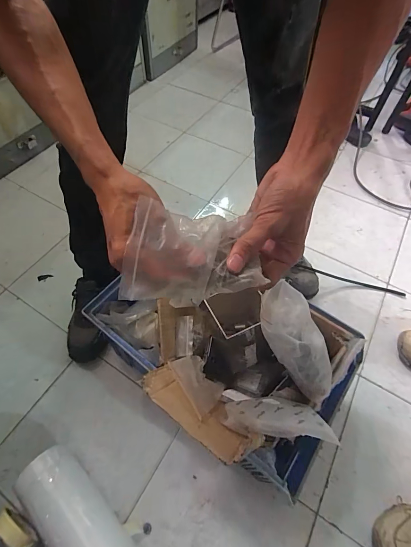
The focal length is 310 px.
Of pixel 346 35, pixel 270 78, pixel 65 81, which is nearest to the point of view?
pixel 346 35

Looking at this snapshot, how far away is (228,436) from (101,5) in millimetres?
650

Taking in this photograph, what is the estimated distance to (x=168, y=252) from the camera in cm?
28.0

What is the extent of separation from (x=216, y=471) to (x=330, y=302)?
52.3 cm

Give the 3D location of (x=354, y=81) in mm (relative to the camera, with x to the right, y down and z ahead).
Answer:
(130, -170, 263)

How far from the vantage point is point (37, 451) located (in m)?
0.65

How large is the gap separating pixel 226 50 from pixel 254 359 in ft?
5.87

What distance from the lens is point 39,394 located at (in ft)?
2.35

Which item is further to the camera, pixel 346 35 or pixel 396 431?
pixel 396 431

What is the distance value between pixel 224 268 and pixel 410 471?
694 millimetres

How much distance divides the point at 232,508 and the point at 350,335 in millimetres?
410

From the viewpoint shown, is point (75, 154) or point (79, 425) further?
point (79, 425)

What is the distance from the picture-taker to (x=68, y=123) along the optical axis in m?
0.28

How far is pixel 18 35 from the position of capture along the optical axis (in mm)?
273

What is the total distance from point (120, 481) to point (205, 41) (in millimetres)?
2071

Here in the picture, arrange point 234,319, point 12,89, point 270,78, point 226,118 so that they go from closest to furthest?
point 270,78 → point 234,319 → point 12,89 → point 226,118

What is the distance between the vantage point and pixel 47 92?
282mm

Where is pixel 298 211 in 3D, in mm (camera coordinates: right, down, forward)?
(89, -61, 293)

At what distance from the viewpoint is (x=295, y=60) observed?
0.53 metres

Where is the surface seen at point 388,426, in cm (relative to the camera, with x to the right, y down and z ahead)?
(41.2, 34.1, 72.6)

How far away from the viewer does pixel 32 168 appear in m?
1.09

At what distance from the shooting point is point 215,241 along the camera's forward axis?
291mm

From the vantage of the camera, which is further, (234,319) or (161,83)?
(161,83)
